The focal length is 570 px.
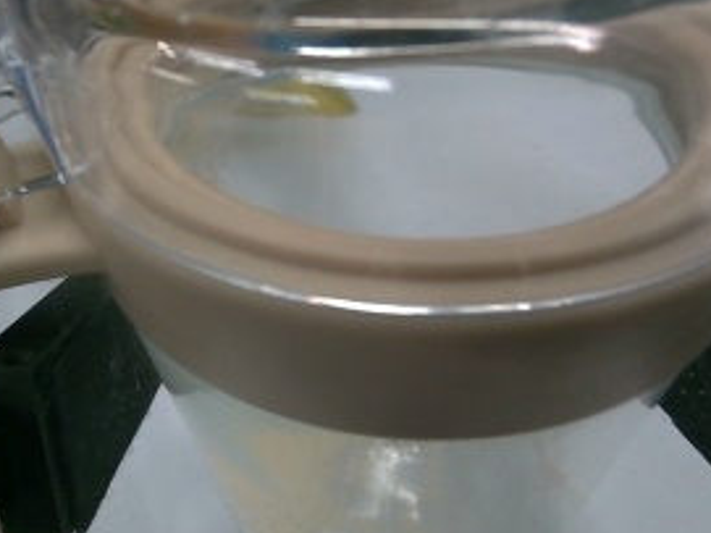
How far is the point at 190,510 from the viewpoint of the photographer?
15.0 cm

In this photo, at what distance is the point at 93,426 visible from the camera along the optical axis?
0.069 metres

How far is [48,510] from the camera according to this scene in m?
0.064

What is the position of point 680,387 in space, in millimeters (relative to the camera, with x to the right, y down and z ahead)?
(44, 16, 78)

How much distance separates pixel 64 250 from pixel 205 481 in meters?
0.110

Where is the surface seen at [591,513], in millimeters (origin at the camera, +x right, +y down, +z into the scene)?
(57, 59, 139)

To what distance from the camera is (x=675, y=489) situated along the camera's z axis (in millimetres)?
141

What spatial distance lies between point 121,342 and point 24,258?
17 mm

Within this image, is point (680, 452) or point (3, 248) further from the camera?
point (680, 452)

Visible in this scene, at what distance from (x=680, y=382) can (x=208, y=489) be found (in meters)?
0.121

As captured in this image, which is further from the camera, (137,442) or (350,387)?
(137,442)

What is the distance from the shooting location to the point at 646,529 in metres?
0.135

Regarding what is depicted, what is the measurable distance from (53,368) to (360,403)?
3.4 cm

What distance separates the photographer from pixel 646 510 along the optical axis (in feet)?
0.452

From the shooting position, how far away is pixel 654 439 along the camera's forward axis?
0.148 metres

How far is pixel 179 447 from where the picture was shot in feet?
0.534

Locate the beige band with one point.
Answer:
[428, 376]
